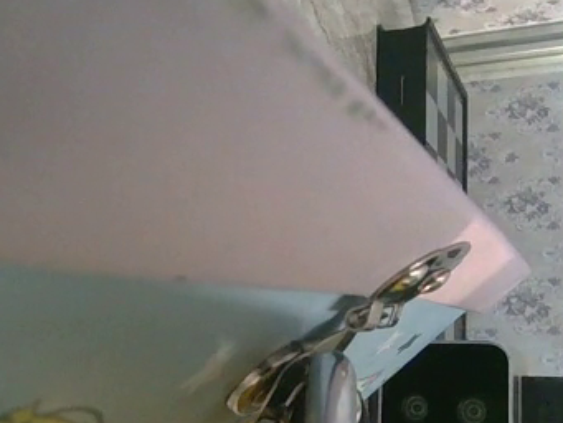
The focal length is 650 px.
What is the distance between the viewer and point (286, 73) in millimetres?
50

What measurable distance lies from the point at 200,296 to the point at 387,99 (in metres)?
0.47

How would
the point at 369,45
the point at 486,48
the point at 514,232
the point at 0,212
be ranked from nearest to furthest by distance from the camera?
the point at 0,212
the point at 369,45
the point at 514,232
the point at 486,48

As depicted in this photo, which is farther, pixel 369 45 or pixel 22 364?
pixel 369 45

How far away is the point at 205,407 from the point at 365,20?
0.46m

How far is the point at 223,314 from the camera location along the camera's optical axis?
67 mm

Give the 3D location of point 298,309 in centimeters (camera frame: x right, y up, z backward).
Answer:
(0.2, -1.2, -7.6)

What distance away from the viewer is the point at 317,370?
2.92 inches

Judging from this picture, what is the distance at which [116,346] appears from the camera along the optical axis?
6.0 centimetres

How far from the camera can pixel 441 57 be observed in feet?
1.83

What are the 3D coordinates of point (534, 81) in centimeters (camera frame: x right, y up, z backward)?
(29.6, 15.1, -76.0)

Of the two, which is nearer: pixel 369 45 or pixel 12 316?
pixel 12 316

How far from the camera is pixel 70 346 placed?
0.184ft

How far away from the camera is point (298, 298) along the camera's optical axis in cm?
7.4

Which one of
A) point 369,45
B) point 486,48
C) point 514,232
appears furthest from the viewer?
point 486,48

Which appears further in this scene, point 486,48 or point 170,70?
point 486,48

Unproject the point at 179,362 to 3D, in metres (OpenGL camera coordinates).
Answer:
(-0.011, -0.016, -0.069)

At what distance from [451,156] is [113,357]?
1.827ft

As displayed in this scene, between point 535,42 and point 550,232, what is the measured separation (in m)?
0.22

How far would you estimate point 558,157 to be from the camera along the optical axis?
72.0 cm

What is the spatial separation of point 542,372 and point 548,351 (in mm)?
24

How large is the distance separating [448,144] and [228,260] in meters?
0.54

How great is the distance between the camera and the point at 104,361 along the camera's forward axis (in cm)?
6.1
